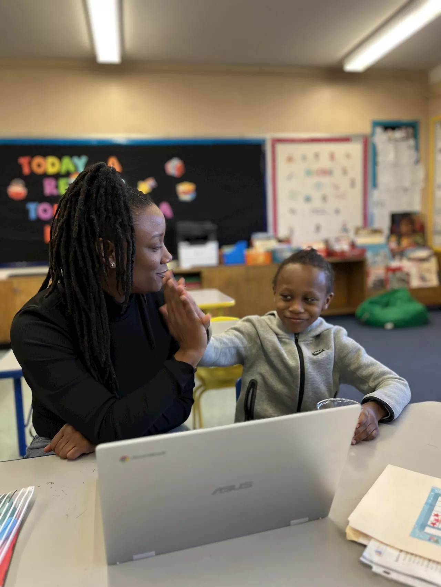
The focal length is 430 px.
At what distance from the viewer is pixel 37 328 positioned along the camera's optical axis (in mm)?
926

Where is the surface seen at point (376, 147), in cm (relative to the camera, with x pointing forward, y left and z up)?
(514, -185, 174)

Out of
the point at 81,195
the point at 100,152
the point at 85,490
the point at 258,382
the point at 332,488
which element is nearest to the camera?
the point at 332,488

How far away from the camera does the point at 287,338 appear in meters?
1.32

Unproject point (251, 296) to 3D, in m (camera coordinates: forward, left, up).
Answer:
(4.58, -0.33, -0.03)

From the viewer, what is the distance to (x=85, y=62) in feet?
14.3

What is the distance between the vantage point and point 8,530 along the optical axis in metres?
0.68

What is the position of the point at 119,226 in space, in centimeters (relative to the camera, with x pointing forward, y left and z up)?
(96, 22, 15)

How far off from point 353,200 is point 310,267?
4191 mm

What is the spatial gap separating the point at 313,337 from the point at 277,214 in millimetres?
3854

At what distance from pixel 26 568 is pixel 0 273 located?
435 cm

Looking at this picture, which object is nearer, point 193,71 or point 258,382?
point 258,382

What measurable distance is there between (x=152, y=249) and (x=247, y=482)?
591 mm

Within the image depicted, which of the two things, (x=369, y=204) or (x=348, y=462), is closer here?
(x=348, y=462)

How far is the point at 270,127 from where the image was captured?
15.9 feet

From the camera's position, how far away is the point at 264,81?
4746mm

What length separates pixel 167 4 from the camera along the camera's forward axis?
3295mm

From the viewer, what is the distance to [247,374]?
136 centimetres

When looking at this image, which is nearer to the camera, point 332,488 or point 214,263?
point 332,488

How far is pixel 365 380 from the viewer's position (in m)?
1.21

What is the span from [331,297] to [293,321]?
208 millimetres

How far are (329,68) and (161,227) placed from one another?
15.4 feet

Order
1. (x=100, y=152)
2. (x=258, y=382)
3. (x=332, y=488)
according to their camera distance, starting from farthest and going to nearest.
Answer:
(x=100, y=152), (x=258, y=382), (x=332, y=488)
